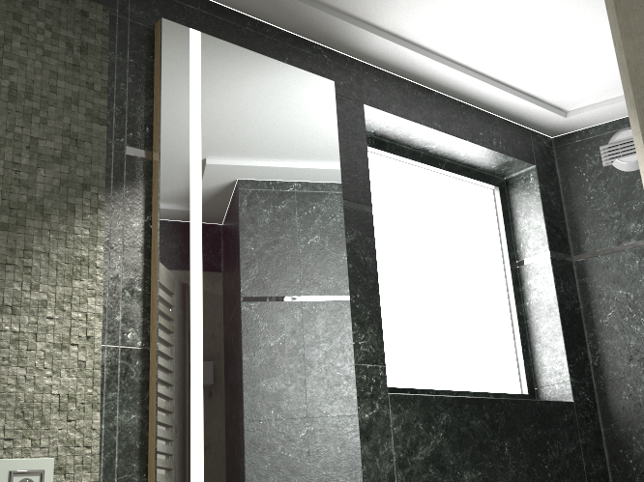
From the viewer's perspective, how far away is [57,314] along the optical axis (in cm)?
217

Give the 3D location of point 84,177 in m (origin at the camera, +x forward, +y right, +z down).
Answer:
(2.31, -0.63, -0.17)

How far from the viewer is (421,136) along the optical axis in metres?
3.43

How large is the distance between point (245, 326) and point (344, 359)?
374 millimetres

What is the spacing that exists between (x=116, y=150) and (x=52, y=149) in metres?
0.18

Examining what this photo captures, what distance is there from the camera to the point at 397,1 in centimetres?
289

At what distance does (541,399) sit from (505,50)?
148cm

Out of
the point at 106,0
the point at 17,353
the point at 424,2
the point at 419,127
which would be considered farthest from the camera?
the point at 419,127

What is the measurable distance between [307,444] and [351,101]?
4.16 feet

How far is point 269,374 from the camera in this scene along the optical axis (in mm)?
2461

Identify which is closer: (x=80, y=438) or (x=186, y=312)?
(x=80, y=438)

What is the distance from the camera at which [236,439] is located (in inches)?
91.9

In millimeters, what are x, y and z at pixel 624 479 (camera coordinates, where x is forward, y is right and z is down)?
(3426, 1243, 985)

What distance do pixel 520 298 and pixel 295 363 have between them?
1.54 meters

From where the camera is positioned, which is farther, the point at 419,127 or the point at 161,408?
the point at 419,127

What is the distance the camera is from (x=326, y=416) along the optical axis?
2.55 meters

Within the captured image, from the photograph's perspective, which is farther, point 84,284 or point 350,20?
point 350,20

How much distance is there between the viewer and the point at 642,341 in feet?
11.5

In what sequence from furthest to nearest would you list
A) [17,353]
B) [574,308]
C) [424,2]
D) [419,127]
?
[574,308], [419,127], [424,2], [17,353]

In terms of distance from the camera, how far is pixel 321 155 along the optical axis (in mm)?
2847

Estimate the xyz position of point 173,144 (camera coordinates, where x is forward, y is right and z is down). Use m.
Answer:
(2.48, -0.42, -0.28)

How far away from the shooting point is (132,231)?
93.2 inches

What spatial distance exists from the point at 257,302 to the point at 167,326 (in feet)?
1.00
